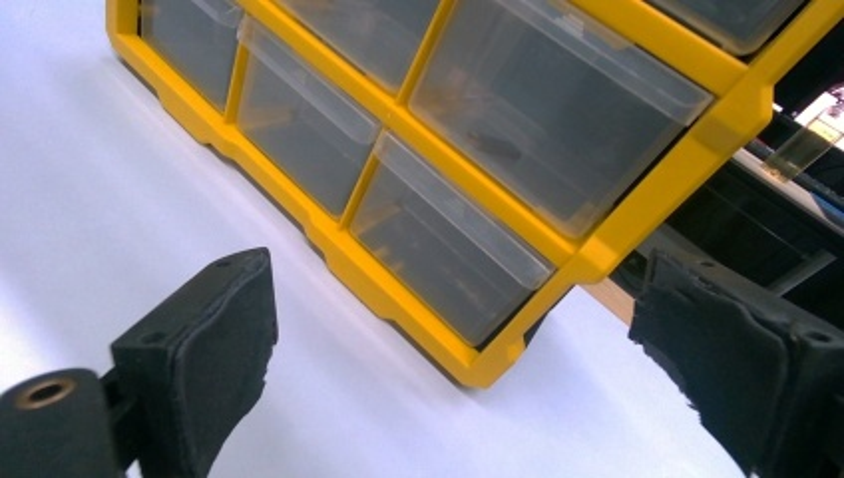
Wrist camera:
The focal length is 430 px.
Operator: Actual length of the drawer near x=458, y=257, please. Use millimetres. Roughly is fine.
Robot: Roughly 111 mm.
